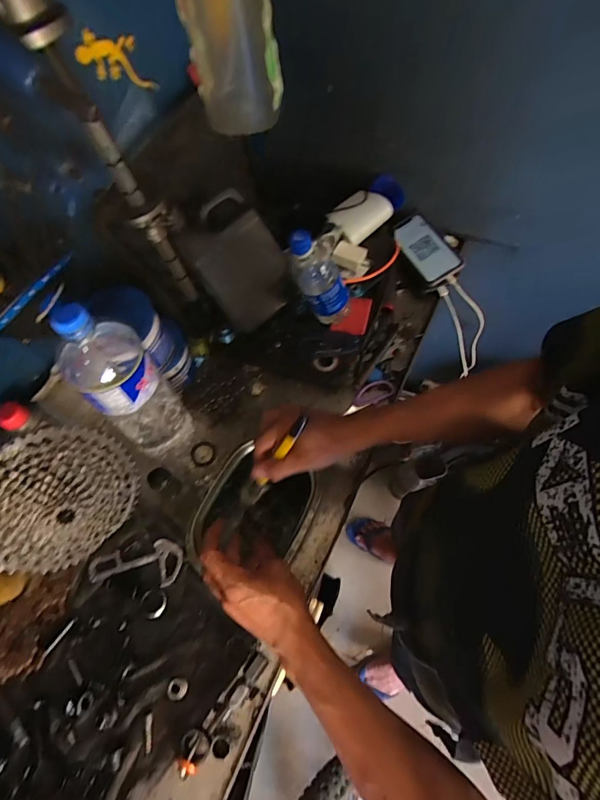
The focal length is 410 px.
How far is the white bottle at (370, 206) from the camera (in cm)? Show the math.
Edges: (340, 232), (398, 184)
Actual span ≈ 13.8 cm
Span in the image = √((398 - 340)² + (232 - 184)²) = 75 px
Depth = focal length · actual span / span in the image = 410 · 13.8 / 75 = 75.4 cm
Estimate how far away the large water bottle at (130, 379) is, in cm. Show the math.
Edges: (52, 309), (185, 441)
Actual span ≈ 23.9 cm
Span in the image = √((185 - 52)² + (441 - 309)²) = 187 px
Depth = focal length · actual span / span in the image = 410 · 23.9 / 187 = 52.4 cm
